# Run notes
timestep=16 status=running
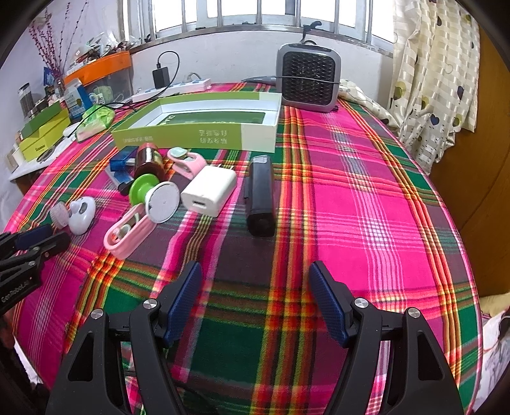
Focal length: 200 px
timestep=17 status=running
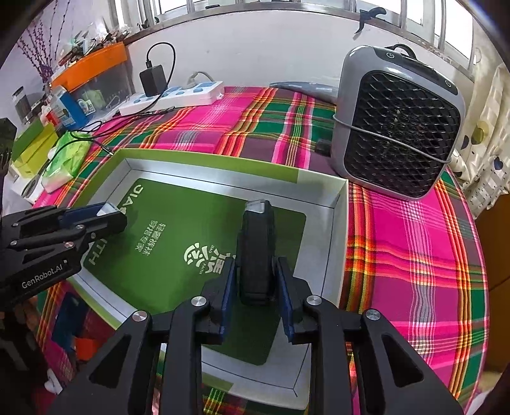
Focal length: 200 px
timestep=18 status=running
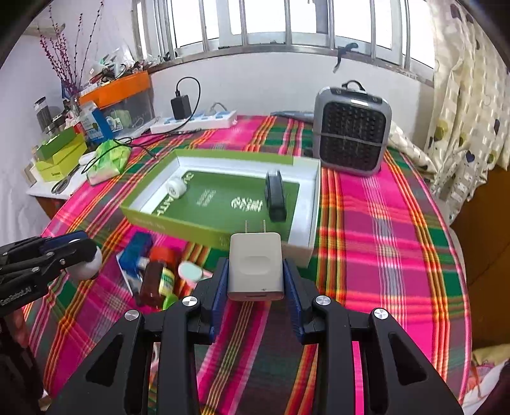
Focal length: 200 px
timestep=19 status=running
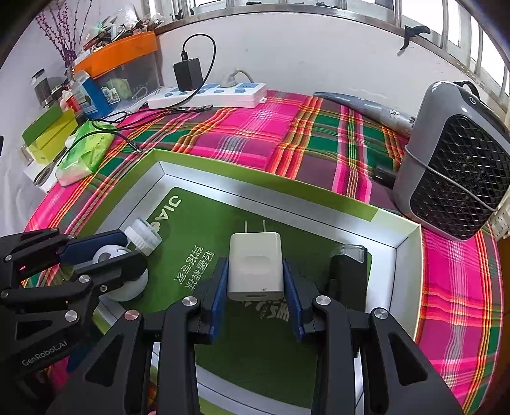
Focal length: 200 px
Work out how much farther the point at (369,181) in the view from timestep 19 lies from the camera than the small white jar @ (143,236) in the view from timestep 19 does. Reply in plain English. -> The point at (369,181) in the view from timestep 19 sits deeper in the scene than the small white jar @ (143,236) in the view from timestep 19, by 1.8 in.
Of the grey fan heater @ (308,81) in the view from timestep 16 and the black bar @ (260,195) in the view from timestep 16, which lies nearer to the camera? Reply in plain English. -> Weighing the grey fan heater @ (308,81) in the view from timestep 16 against the black bar @ (260,195) in the view from timestep 16 for camera distance, the nearer is the black bar.
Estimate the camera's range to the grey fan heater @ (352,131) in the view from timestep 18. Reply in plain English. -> In camera coordinates, the grey fan heater @ (352,131) in the view from timestep 18 has a depth of 9.1 in.
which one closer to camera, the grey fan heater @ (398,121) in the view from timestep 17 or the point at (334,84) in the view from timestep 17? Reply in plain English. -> When the grey fan heater @ (398,121) in the view from timestep 17 and the point at (334,84) in the view from timestep 17 are compared by distance to the camera, the closer is the grey fan heater @ (398,121) in the view from timestep 17.
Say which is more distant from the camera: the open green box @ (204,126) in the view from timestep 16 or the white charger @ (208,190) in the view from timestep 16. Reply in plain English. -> Between the open green box @ (204,126) in the view from timestep 16 and the white charger @ (208,190) in the view from timestep 16, the object deeper in the scene is the open green box.
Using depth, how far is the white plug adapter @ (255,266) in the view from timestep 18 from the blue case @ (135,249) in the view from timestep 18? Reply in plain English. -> The real-world distance between the white plug adapter @ (255,266) in the view from timestep 18 and the blue case @ (135,249) in the view from timestep 18 is approximately 5.9 in.
